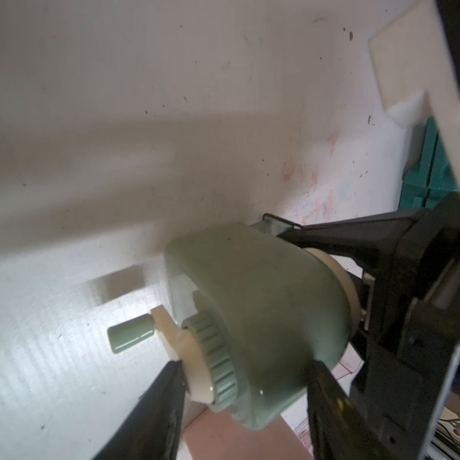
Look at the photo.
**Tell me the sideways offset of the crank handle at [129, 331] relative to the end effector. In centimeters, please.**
left 5.3 cm

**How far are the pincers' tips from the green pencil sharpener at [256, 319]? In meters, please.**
0.022 m

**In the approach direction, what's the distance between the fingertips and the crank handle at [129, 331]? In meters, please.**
0.022 m

